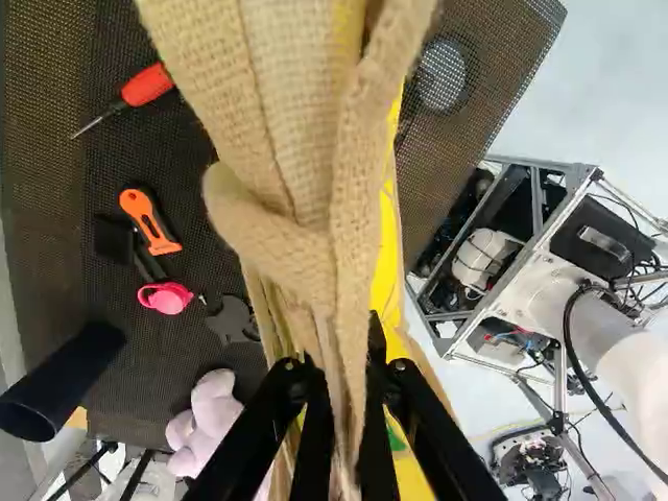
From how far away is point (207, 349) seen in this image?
0.470 metres

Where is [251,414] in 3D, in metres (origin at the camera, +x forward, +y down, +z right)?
(0.099, 0.063, -0.037)

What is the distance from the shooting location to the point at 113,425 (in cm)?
55.1

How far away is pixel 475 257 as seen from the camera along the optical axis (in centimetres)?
66.2

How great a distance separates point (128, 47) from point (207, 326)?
404 mm

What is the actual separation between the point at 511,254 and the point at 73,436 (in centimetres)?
141.4

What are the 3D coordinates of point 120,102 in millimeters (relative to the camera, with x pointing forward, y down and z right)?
(290, -191, -268)

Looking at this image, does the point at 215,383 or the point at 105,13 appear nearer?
the point at 105,13

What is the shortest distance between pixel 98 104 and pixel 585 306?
854mm

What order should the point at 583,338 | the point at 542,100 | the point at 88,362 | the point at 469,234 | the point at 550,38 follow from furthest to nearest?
1. the point at 542,100
2. the point at 469,234
3. the point at 583,338
4. the point at 88,362
5. the point at 550,38

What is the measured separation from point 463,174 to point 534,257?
1.001ft

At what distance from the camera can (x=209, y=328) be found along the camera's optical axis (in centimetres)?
44.2

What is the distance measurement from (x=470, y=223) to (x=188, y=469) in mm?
863

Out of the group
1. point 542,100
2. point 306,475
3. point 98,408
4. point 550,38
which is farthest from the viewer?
point 542,100

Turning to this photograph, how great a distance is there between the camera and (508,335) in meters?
0.733

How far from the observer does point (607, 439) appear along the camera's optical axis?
194.3cm

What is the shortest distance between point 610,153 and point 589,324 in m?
1.020

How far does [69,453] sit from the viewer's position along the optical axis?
717mm

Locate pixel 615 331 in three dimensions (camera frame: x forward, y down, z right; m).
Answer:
(0.419, 0.126, 0.486)

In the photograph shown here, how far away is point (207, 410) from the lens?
1.455ft

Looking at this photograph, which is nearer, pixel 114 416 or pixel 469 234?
pixel 114 416

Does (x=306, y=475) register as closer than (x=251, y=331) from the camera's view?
Yes

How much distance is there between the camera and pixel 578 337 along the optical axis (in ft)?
1.520
